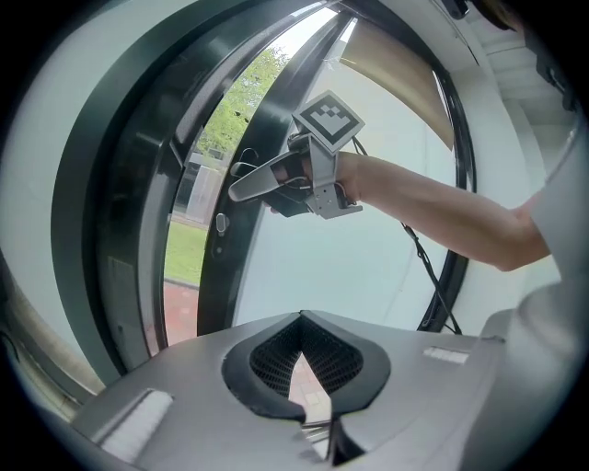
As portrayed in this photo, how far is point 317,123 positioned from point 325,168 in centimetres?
5.4

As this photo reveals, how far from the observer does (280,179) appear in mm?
166

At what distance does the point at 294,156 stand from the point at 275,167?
0.026 m

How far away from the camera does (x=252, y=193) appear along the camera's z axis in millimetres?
172

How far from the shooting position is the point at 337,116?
0.424ft

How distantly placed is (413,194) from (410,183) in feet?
0.047

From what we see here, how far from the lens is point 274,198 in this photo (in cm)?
19.4

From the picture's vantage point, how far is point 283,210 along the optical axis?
0.207 meters

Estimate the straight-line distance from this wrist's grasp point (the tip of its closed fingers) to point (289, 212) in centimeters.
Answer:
13.7

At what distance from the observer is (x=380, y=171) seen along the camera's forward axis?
0.488 ft

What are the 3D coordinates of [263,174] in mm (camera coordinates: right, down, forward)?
(-41, -78, 162)

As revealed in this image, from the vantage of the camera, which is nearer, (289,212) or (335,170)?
(335,170)

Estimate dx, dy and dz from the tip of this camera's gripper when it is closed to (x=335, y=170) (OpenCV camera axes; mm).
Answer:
(37, -130, 39)

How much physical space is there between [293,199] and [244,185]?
0.069 metres

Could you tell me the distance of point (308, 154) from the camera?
14.9 centimetres

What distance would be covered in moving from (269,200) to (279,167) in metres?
0.051

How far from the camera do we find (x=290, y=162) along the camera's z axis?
15.7 cm

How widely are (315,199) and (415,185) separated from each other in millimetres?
130

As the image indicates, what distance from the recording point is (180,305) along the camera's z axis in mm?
1088

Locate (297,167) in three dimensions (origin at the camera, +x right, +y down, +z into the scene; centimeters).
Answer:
(0.1, -8.5, 16.0)

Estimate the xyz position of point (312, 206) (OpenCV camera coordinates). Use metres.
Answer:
(0.021, -0.041, 0.183)
